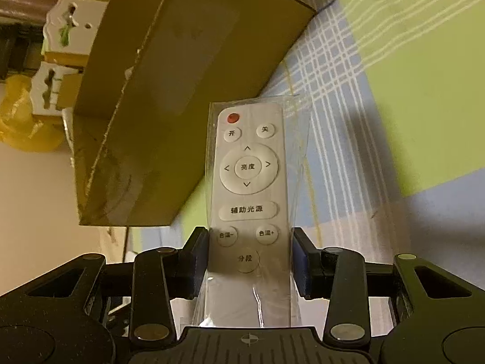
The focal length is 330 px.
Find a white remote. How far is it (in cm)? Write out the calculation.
Pixel: (248, 255)
Endpoints: (211, 214), (287, 214)
Size in pixels = 287 - 211 = 76 px
Real size ~ 3.3 cm
Distance from the camera = focal length * real size / size in pixels = 330 * 3.3 / 76 = 14.3 cm
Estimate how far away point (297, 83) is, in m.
0.281
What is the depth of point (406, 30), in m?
0.202
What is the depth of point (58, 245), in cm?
146.9
